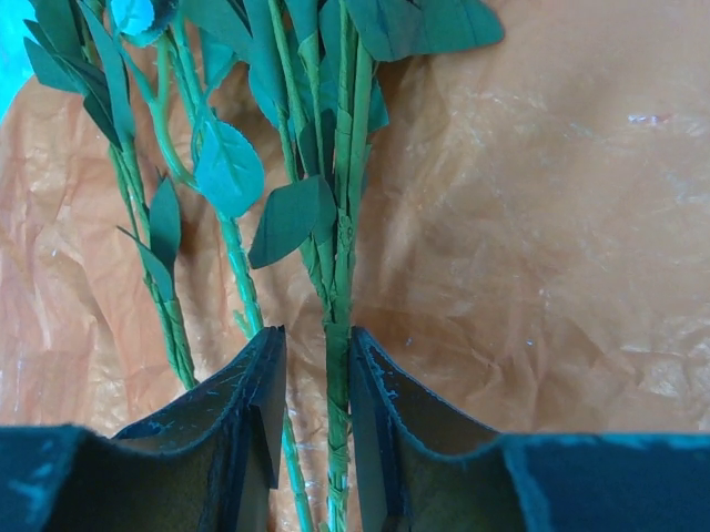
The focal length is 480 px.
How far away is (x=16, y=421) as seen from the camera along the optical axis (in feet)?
0.73

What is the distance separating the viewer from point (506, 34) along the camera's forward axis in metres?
0.12

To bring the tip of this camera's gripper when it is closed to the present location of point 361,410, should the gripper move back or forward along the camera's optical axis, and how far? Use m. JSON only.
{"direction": "back", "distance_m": 0.045}

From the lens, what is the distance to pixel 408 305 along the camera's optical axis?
14.2 cm

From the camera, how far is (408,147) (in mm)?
136

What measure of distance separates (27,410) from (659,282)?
0.853 feet

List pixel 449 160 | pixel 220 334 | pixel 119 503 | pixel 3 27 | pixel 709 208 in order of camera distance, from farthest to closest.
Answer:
1. pixel 3 27
2. pixel 220 334
3. pixel 449 160
4. pixel 709 208
5. pixel 119 503

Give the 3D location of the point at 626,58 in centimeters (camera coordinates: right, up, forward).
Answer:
(6.3, 4.8, 11.4)

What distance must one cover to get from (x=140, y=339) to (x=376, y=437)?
0.14 metres

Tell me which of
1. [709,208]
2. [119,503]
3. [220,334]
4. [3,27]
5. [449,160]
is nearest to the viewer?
[119,503]

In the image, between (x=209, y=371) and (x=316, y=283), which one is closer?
(x=316, y=283)

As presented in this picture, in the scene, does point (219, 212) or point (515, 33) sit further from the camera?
point (219, 212)

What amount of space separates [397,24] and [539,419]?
0.11m

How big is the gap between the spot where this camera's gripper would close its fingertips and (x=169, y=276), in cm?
5.3

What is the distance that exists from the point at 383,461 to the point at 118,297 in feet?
0.53

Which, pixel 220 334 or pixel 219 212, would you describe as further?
pixel 220 334

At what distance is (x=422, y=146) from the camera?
13.5 centimetres

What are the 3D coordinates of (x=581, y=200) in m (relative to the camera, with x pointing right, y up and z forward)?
(0.056, 0.016, 0.121)

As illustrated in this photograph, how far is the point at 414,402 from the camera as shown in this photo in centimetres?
8.7

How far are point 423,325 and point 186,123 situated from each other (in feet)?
0.34

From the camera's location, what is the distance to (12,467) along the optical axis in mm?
31

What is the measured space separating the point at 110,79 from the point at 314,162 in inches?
3.44

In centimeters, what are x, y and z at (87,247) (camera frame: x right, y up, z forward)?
(-11.3, 0.8, 19.5)

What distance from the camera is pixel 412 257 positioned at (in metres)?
0.14

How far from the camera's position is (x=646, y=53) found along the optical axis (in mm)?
113

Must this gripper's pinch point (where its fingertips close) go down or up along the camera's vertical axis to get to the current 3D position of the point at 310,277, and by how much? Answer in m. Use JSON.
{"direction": "up", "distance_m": 0.018}

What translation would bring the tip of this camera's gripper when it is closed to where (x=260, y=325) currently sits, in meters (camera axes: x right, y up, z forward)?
(-0.019, 0.002, 0.010)
